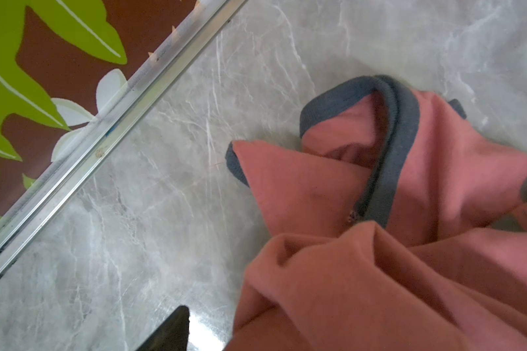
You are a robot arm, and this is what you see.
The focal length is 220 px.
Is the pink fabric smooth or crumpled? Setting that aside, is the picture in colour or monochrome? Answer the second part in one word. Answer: Colour
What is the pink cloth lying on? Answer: A grey marbled surface
Are the gripper fingertips closer than 37 cm to the frame rail at <61, 160>? Answer: yes
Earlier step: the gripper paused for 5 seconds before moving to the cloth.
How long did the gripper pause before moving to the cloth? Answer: 5 seconds
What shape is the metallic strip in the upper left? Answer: It is a long, straight, narrow strip.
